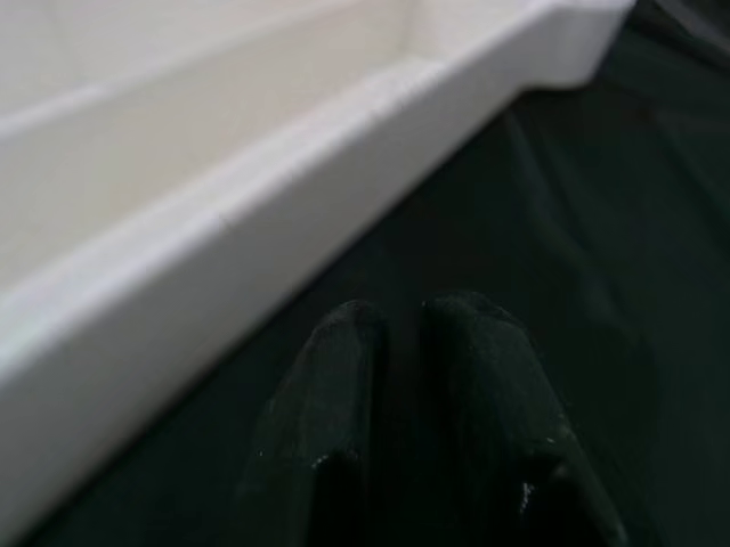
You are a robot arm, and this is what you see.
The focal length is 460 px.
**camera to pixel <354, 227> distance pls**
~12.6 centimetres

**Camera-to-pixel <358, 408> range?**
~6.2 centimetres

**Depth of pixel <485, 339> from the viewer?**
~7.1 centimetres

**Depth reading at pixel <431, 325>?**
~8.7 centimetres

**Of pixel <262, 328> and pixel <484, 348>, which sits deeper in the scene?**
pixel <262, 328>

**How far does pixel <566, 231> sit from pixel <354, 227>?**
~7.7 centimetres

**What's the distance from my viewpoint to pixel <566, 231>?**
~15.5 centimetres

